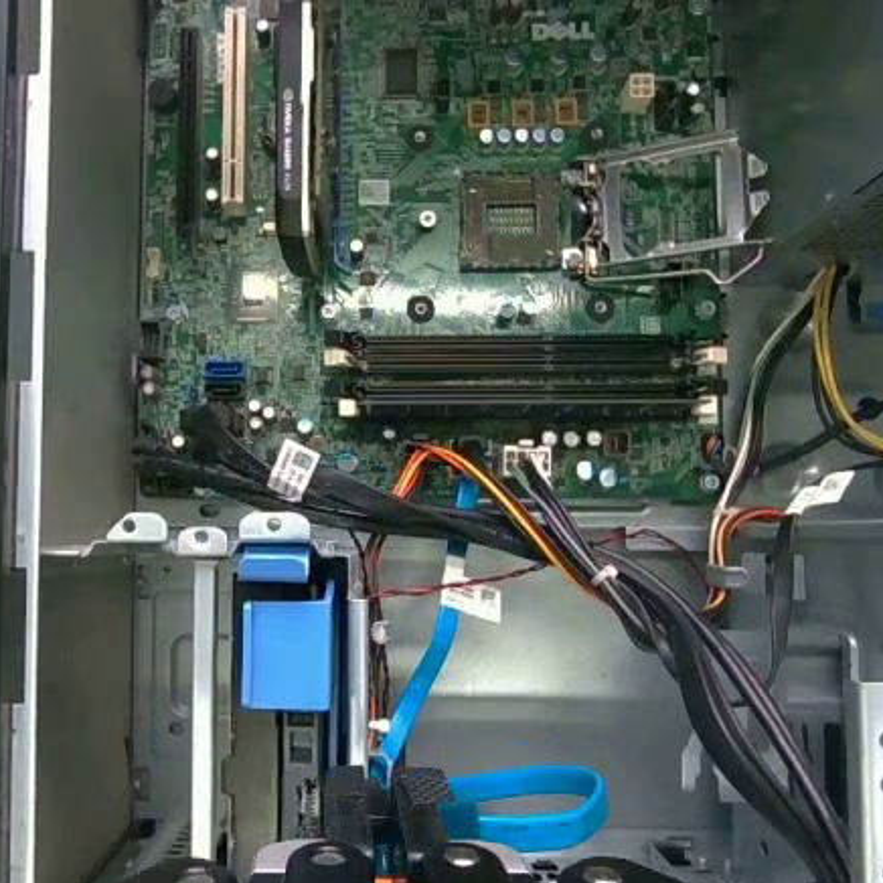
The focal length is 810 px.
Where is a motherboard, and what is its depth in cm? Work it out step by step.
Location: (436, 217)
Endpoints: (144, 235), (725, 252)
Apparent size = sqrt((725 - 144)**2 + (252 - 235)**2) = 581 px
Physical size ~ 23.8 cm
Depth = focal length * physical size / apparent size = 810 * 23.8 / 581 = 33.2 cm
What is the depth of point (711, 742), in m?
0.23
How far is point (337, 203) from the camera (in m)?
0.34
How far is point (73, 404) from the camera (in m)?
0.25
